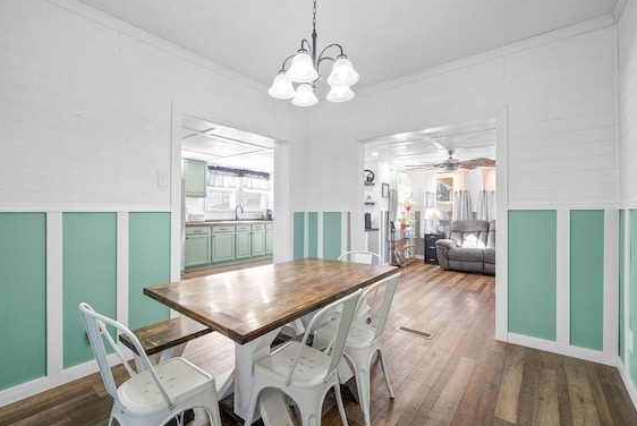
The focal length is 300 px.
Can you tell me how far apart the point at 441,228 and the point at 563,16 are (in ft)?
17.3

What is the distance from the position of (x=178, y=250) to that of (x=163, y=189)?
56 centimetres

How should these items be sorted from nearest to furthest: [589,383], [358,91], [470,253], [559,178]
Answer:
[589,383], [559,178], [358,91], [470,253]

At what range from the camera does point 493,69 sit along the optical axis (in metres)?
2.78

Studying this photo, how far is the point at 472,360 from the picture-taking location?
2.42 m

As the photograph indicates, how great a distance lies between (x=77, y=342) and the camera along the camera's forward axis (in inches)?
80.3

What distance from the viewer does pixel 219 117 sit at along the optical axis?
2.96 m

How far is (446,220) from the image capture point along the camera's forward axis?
7326mm

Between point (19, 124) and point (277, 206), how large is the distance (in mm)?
2519

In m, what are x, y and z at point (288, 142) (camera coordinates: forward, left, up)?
(3.78, 0.39, 0.90)

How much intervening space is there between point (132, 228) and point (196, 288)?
107 cm

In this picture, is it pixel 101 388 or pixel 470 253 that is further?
pixel 470 253

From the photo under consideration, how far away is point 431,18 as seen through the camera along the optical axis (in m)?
2.30

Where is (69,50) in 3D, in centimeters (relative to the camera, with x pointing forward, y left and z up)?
(198, 173, 113)

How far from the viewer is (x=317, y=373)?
1375mm

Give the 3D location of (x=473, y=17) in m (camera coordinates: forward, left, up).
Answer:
(2.30, -1.15, 1.47)

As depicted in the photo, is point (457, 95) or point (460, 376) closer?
point (460, 376)

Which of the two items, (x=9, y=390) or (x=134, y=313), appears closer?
(x=9, y=390)

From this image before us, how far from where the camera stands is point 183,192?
225 inches

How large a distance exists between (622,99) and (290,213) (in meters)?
3.06

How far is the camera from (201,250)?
5.80 meters

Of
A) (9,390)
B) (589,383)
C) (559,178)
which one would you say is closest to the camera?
(9,390)

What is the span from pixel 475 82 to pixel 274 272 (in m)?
2.53
